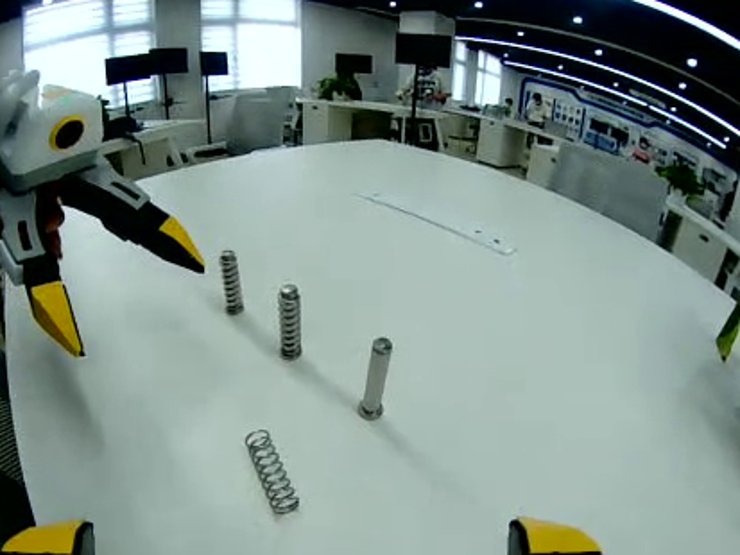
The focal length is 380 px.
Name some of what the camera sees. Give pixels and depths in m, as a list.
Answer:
- bare pin (375,375): 0.226 m
- loose spring (271,469): 0.192 m

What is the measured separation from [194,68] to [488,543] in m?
5.292

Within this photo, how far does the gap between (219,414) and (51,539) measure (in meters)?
0.176

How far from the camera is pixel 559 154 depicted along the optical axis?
4.108ft

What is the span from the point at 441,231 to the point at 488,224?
0.385ft

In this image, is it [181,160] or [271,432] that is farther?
[181,160]

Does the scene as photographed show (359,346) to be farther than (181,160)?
No

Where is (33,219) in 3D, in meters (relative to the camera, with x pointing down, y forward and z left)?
(-0.051, 0.171, 0.210)

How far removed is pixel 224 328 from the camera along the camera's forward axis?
31.0 centimetres

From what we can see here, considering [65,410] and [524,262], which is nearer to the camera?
[65,410]

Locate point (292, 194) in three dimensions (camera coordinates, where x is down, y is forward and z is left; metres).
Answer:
(-0.152, 0.658, 0.132)

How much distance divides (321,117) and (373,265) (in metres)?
3.878

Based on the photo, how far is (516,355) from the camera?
0.323 metres

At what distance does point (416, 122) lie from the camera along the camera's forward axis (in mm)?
3777

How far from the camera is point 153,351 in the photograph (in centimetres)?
27.1

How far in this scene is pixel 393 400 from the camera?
0.260m

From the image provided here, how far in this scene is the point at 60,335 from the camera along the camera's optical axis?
0.517 feet

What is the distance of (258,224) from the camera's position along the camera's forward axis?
0.520m
